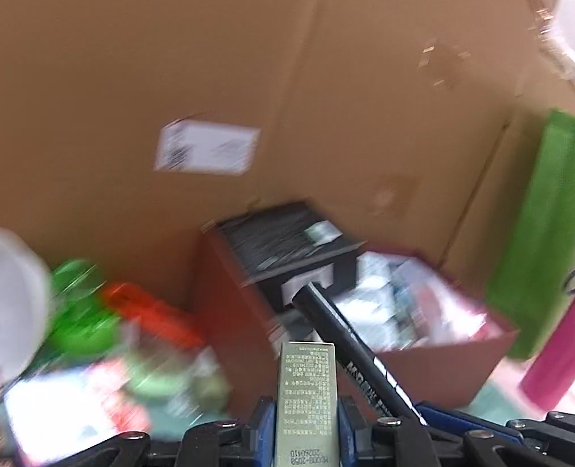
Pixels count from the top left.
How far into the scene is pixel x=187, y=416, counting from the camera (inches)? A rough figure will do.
12 in
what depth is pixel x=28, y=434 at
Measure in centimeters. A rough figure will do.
21 cm
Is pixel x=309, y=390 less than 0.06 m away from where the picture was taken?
no
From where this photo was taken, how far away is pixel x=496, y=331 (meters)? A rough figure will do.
0.40 m
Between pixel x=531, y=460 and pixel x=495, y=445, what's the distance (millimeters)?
10 mm
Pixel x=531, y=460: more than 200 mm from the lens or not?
no
